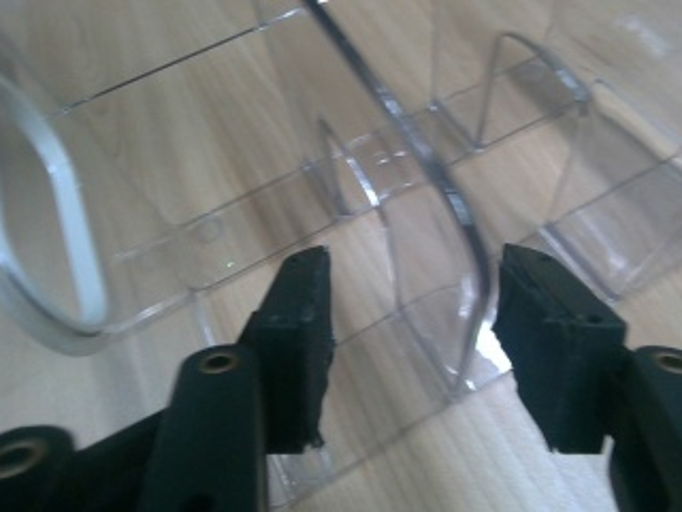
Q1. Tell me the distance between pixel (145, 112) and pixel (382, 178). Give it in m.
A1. 0.157 metres

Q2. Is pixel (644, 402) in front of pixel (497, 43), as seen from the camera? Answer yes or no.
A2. yes

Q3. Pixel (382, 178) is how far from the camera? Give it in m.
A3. 0.240 metres

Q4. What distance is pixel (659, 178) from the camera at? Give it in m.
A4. 0.215 metres

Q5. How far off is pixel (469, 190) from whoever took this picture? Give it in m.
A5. 0.230 metres

